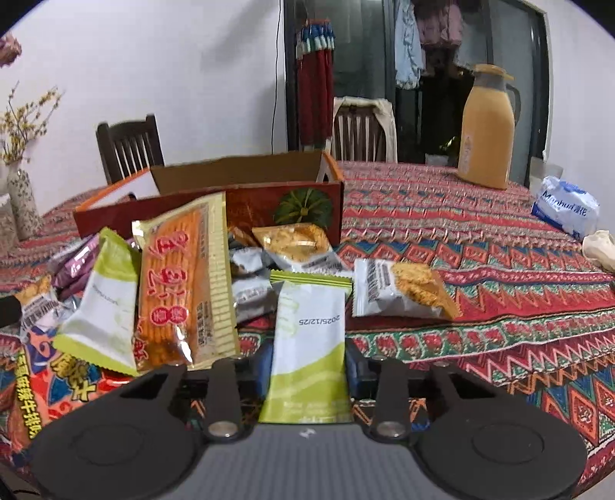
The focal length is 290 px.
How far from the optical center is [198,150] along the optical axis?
1685 millimetres

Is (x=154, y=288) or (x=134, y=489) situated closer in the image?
(x=134, y=489)

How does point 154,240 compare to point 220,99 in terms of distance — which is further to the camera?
point 220,99

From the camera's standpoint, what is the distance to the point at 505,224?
0.365 m

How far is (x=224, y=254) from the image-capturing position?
0.191 m

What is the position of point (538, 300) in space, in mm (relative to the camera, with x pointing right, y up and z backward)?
(221, -22, -208)

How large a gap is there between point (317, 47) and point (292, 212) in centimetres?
148.0

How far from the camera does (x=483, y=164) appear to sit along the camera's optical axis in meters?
0.539

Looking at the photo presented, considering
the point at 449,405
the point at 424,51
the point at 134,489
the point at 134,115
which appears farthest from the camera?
the point at 424,51

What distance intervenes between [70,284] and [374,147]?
169.4 centimetres

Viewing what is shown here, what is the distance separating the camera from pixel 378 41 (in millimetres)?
1521

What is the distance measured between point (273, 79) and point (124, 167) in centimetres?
127.8

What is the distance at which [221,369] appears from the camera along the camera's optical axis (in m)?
0.085

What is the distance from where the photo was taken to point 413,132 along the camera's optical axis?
3001 millimetres

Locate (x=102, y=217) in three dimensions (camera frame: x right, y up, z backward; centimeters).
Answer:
(-23.8, 6.9, -26.4)

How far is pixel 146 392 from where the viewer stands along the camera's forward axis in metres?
0.072

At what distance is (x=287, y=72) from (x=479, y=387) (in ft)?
6.241

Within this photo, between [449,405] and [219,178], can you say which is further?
[219,178]

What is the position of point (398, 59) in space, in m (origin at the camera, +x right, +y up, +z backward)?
(0.757, 1.826, -1.789)

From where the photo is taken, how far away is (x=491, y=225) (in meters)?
0.361

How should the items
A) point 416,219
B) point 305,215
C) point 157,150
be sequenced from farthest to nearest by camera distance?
point 157,150 > point 416,219 > point 305,215

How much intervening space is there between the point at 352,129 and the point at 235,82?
0.901 metres

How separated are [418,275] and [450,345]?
0.059 m
